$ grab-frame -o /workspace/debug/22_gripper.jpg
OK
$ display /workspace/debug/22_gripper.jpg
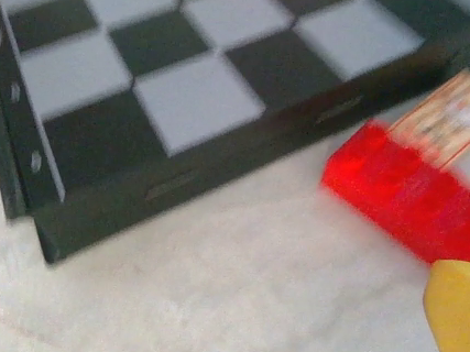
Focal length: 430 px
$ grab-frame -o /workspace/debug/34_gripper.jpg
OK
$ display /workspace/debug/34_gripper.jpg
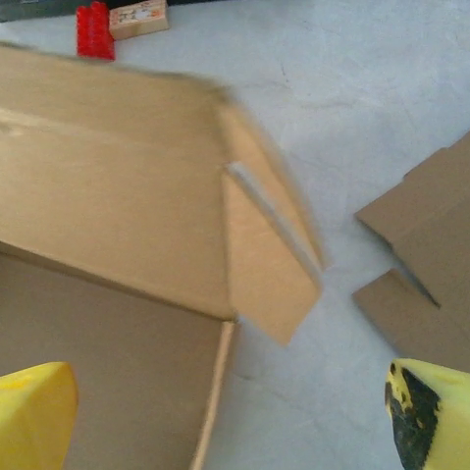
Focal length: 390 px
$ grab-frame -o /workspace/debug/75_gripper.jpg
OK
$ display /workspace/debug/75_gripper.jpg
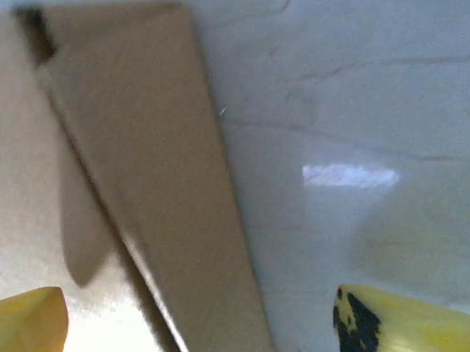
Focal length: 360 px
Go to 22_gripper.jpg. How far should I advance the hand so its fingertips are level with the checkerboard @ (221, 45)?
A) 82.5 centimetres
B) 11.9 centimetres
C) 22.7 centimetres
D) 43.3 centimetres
B) 11.9 centimetres
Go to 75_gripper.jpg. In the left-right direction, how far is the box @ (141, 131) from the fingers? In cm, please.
left 1.1 centimetres
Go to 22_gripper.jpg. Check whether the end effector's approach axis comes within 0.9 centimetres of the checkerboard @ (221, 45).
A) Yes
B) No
B) No
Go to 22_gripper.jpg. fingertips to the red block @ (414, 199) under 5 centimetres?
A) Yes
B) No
B) No
